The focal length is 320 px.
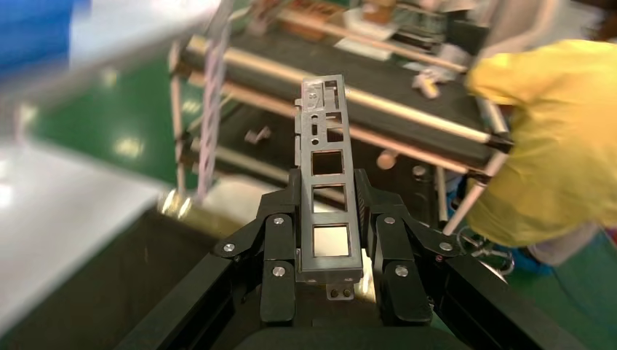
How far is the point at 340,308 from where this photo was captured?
1.376 feet

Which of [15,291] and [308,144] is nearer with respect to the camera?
[308,144]

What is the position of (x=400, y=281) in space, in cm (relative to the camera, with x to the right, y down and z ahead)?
(2.6, 3.0, 9.1)

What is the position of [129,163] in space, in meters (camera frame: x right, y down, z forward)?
(-0.802, -0.068, 1.408)

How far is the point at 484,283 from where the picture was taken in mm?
91

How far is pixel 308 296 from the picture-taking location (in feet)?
1.399

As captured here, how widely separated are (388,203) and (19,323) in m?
0.431

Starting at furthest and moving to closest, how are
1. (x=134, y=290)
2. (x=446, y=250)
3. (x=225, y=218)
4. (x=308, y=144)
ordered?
1. (x=225, y=218)
2. (x=134, y=290)
3. (x=308, y=144)
4. (x=446, y=250)

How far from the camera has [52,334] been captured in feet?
1.119

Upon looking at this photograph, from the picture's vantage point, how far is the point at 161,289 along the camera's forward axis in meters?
0.404

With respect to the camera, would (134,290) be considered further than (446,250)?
Yes

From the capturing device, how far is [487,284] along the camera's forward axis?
0.298 feet

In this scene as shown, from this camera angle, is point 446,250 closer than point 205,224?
Yes

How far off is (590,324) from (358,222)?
177.7 centimetres

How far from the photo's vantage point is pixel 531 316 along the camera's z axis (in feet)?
0.263

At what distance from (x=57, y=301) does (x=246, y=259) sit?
0.392m

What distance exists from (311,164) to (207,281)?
9.0cm

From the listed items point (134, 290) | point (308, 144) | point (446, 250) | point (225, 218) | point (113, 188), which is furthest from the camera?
point (113, 188)

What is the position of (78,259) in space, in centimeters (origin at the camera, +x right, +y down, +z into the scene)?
(-39.2, 13.7, 53.4)

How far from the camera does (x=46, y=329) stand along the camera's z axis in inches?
13.47

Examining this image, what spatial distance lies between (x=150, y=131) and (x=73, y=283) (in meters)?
1.351

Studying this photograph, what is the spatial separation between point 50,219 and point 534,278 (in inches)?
69.12

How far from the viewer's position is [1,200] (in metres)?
0.573
